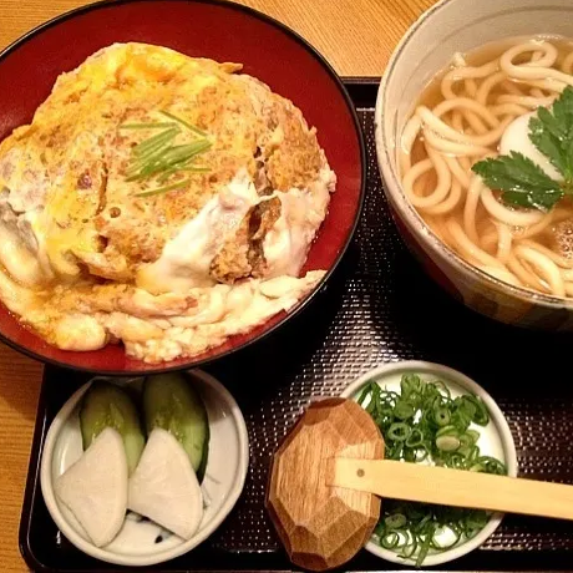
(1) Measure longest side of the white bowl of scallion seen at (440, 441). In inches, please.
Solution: I make the white bowl of scallion seen at (440, 441) about 3.5 inches.
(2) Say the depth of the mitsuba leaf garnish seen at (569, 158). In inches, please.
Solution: 19.3 inches.
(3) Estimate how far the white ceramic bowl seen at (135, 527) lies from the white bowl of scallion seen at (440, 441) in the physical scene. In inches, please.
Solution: approx 5.4 inches
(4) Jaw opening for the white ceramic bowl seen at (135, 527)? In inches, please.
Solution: roughly 3.6 inches
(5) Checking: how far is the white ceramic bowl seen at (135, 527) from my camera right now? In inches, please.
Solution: About 18.7 inches.
